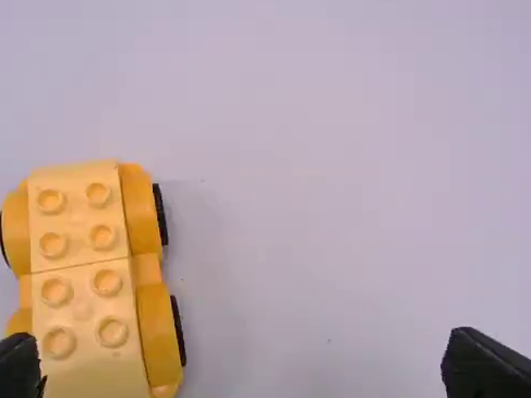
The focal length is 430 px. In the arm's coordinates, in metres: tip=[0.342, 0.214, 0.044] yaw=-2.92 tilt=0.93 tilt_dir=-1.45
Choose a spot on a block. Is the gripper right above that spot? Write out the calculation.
Block: at (85, 332)
Going straight down, the gripper lands at: (216, 380)
Error right in the image ≈ -0.045 m
Error up in the image ≈ 0.011 m
Image right, in the arm's axes = (cos(yaw), sin(yaw)) = (cos(-2.92), sin(-2.92)) = (-0.976, -0.220)
Image up, in the arm's axes = (-sin(yaw), cos(yaw)) = (0.220, -0.976)
Move = error right × image right + error up × image up = -0.045 × (-0.976, -0.220) + 0.011 × (0.220, -0.976) = (0.046, -0.001) m
Goal = tip + move = (0.342, 0.214) + (0.046, -0.001) = (0.388, 0.213) m
Length of the move = √(0.046² + (-0.001)²) = 0.046 m
Lined up (within 0.02 m)? 0.046 ≥ 0.02, so no
